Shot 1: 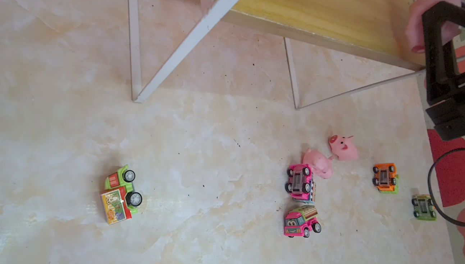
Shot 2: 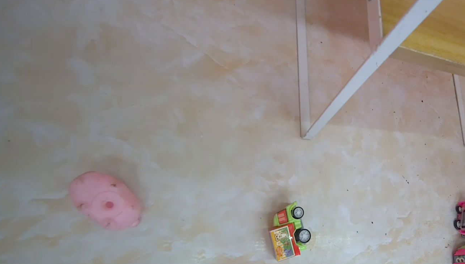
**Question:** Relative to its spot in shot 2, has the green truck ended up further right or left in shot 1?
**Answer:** left

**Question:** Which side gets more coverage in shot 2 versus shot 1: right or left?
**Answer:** left

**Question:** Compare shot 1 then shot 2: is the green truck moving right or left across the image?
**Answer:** right

